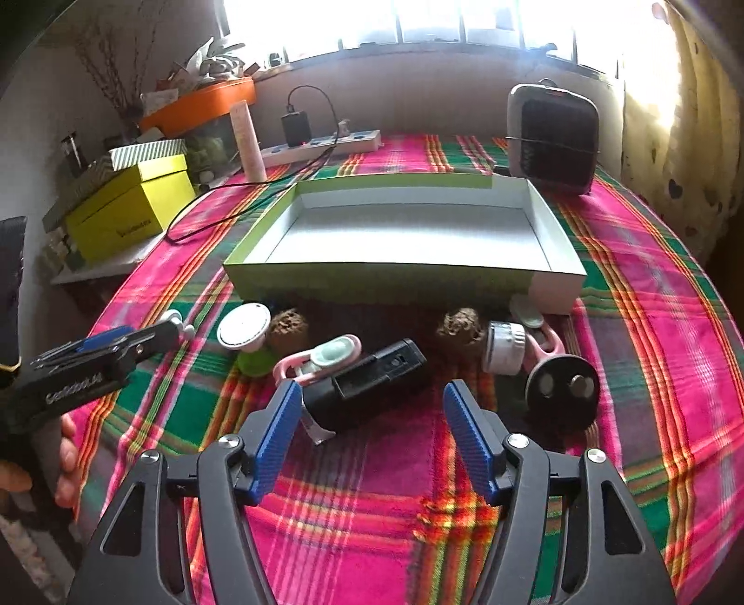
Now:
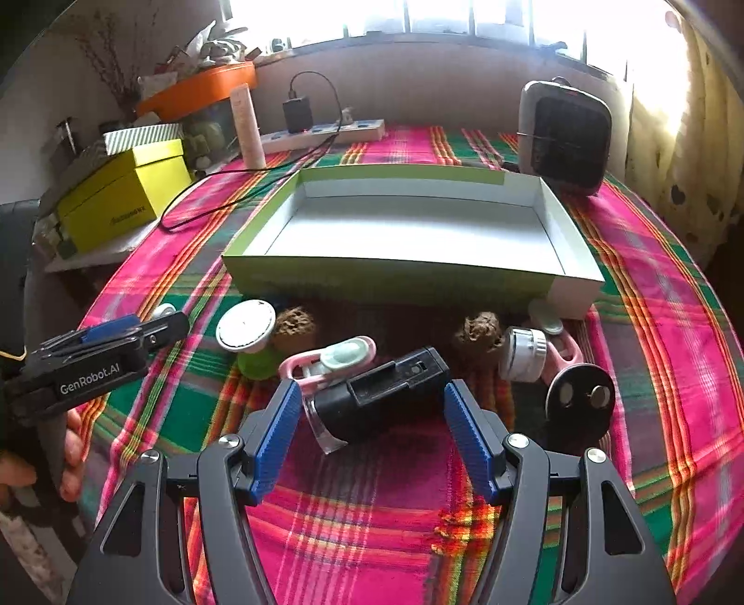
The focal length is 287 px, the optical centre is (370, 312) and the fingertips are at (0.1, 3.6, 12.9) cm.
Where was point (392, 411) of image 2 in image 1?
[375, 403]
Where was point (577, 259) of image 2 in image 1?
[562, 255]
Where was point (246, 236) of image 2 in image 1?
[246, 245]
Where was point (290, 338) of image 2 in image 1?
[284, 337]
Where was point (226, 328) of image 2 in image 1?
[225, 328]
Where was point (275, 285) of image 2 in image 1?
[273, 289]
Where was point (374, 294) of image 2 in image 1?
[365, 295]
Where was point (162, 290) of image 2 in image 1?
[168, 298]
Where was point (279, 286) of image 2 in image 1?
[277, 291]
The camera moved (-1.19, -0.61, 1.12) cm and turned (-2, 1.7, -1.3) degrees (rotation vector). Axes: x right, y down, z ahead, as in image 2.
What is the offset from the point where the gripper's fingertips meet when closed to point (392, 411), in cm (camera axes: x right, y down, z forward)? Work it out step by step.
In image 1: (375, 403)
Lens distortion: small
Without the rotation = (375, 403) rotated by (2, -1.7, 1.3) degrees = (365, 392)
Parallax in x = 365 - 392 = -27 px
Pixels from centre = 365 - 370 = -5 px
Depth = (focal length * move right - pixels from centre * move ahead) / parallax = (287 * (-1.19) - (-5) * 1.12) / (-27) = (-341.53 - (-5.6)) / (-27) = -335.93 / (-27) = 12.4 cm
Right of the camera ≈ 1.0 cm
Down from the camera ≈ 4.5 cm
From the fingertips = (right, down, depth) - fingertips = (1.0, 4.5, 12.4) - (0.1, 3.6, 12.9) = (0.9, 0.9, -0.5) cm
If I closed now, would that point be between the fingertips? yes
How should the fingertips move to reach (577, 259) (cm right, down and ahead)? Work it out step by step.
In image 1: (562, 255)
Lens distortion: too large to triangulate
Depth by eye ≈ 15.6 cm
Right of the camera ≈ 14.2 cm
Down from the camera ≈ -3.6 cm
From the fingertips = (right, down, depth) - fingertips = (14.2, -3.6, 15.6) - (0.1, 3.6, 12.9) = (14.1, -7.2, 2.7) cm
If I closed now, would that point be between the fingertips? no
